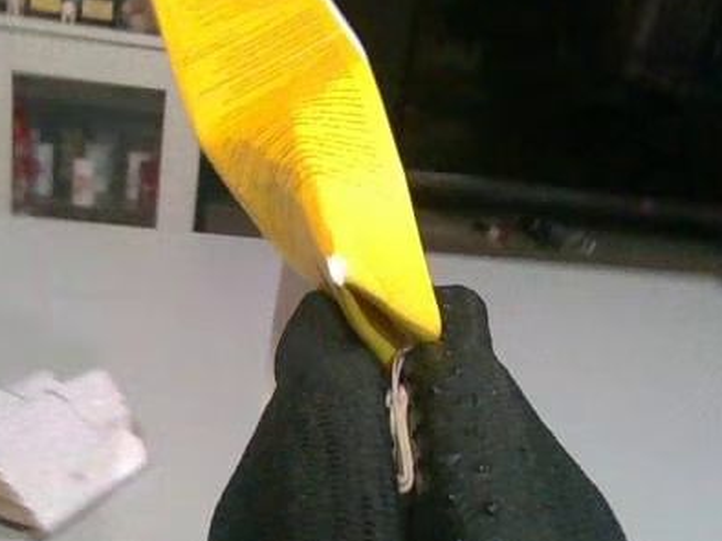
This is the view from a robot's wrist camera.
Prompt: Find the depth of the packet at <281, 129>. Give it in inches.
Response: roughly 4.1 inches

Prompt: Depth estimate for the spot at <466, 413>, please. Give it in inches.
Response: roughly 2.8 inches

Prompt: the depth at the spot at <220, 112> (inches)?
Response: roughly 4.7 inches

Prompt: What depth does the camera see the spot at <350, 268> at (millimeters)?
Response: roughly 84 millimeters

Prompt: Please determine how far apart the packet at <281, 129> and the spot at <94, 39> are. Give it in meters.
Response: roughly 1.065 meters

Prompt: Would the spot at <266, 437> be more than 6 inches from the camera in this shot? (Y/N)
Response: N

